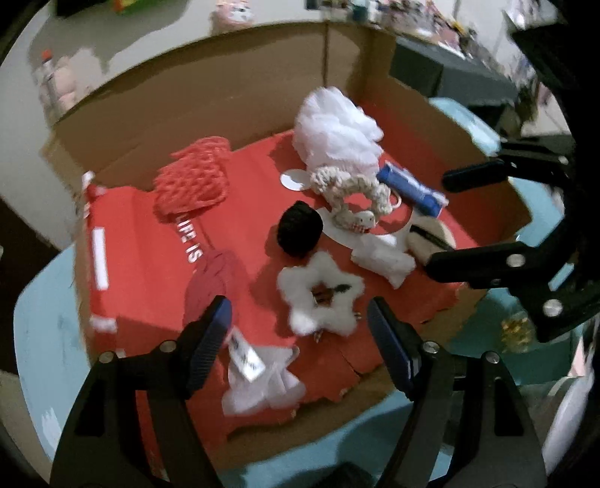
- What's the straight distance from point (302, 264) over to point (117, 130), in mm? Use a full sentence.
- The Euclidean distance from point (302, 264) to point (117, 130) measures 206mm.
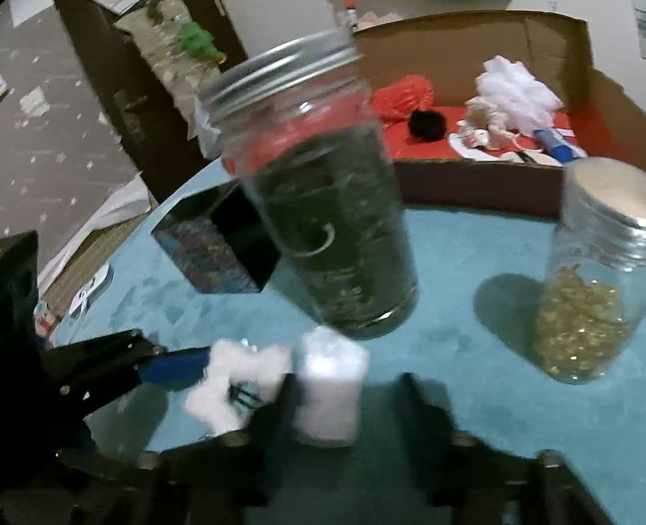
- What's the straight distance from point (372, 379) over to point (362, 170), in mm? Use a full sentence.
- The Euclidean distance from point (372, 379) to point (362, 170) measures 87mm.
